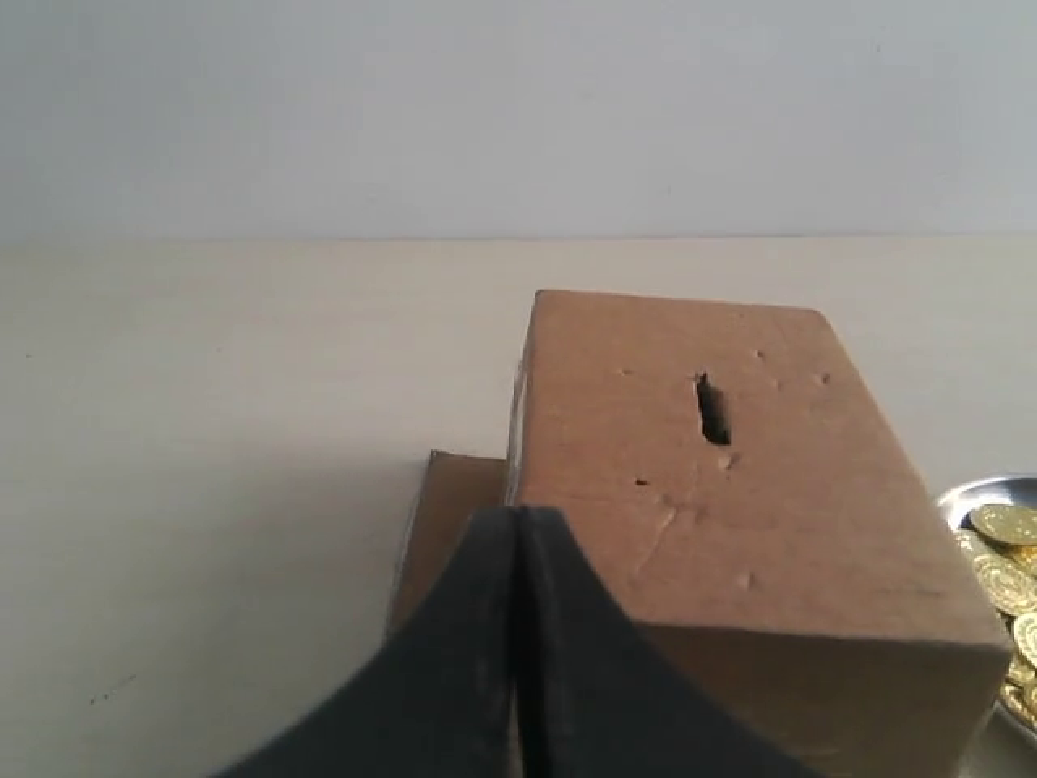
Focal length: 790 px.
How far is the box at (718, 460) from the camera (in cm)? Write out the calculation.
Actual span ~ 22.6 cm
Endpoints: (546, 291), (981, 717)
Apparent span = sqrt((981 - 546)**2 + (717 - 291)**2) = 609 px
Distance = focal length * actual span / apparent span = 790 * 22.6 / 609 = 29.3 cm
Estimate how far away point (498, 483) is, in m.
0.410
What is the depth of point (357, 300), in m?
0.584
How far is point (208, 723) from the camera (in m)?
0.297
